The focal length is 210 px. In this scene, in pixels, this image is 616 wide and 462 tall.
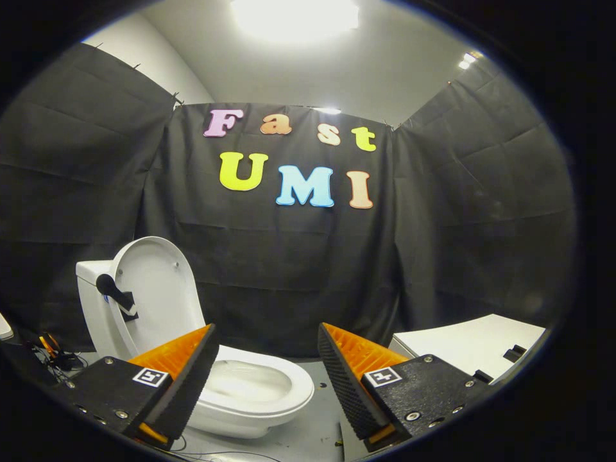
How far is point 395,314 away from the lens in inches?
38.40

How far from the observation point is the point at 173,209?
1.115m

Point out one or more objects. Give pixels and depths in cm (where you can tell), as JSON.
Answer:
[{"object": "black cloth wall", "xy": [274, 269], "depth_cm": 116.3}, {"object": "dark handle-like fitting", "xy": [115, 294]}, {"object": "pale floor", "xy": [316, 430]}]

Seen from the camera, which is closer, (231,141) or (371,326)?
(371,326)

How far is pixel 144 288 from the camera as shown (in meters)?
0.404

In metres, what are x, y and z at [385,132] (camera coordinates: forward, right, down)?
(1.606, 0.727, -1.004)

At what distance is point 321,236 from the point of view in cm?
125.7

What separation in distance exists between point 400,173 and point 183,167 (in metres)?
1.522

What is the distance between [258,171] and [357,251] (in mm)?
859

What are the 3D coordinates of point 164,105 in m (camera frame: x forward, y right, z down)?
(1.162, -1.149, -1.277)

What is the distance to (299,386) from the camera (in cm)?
36.7

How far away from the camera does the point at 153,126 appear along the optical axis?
3.542ft

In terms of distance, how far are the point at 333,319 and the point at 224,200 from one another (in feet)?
3.484

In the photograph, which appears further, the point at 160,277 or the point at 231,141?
the point at 231,141

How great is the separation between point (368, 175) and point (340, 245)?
63.3 cm

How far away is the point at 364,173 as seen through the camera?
1419mm

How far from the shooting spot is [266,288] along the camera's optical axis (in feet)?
3.711

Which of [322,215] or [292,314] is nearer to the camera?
[292,314]
